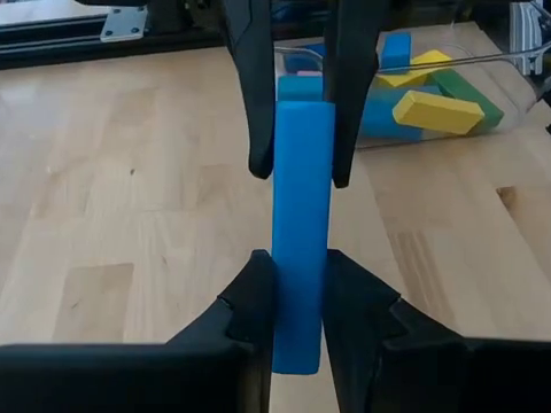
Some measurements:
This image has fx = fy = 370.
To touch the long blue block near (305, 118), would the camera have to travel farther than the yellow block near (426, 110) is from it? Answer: No.
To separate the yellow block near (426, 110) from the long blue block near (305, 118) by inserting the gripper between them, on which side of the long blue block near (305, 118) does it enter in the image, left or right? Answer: Right.
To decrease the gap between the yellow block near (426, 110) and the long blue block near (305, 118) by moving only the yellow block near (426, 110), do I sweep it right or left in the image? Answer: Left.
